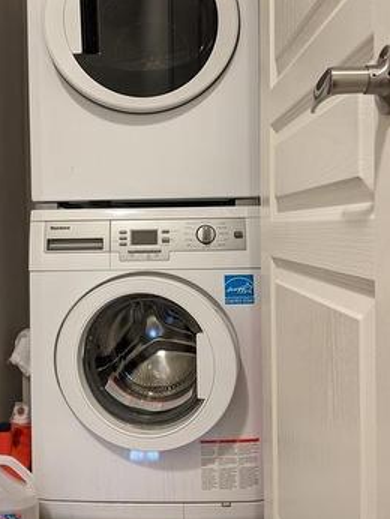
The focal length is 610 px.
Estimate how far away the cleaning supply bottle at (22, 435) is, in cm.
166.6
